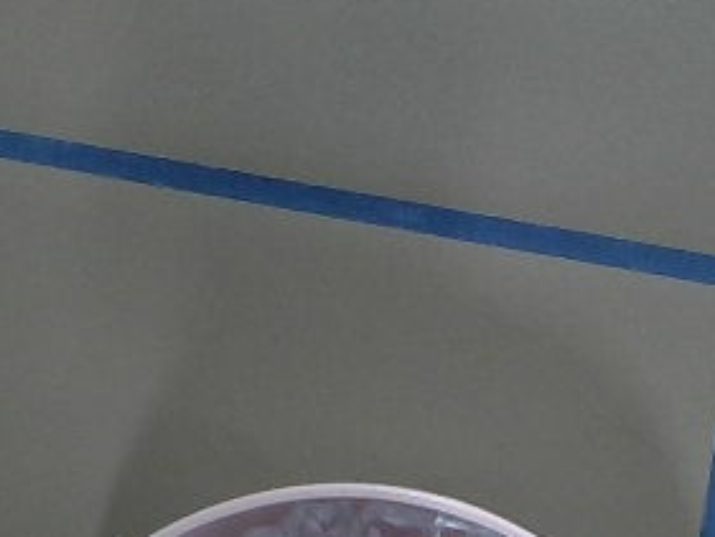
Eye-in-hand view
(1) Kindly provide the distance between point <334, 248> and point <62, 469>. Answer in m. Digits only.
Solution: 0.121
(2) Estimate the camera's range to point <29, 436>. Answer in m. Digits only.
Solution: 0.425
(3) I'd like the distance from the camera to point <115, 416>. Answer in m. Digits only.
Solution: 0.421
